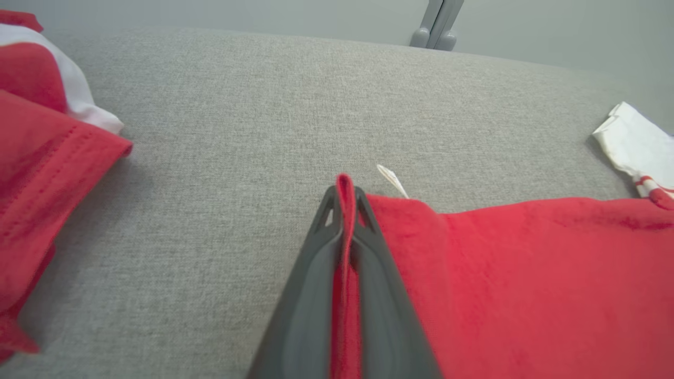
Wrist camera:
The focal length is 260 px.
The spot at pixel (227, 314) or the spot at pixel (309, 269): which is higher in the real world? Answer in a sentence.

It's the spot at pixel (309, 269).

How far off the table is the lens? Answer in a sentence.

The camera is at 123 millimeters.

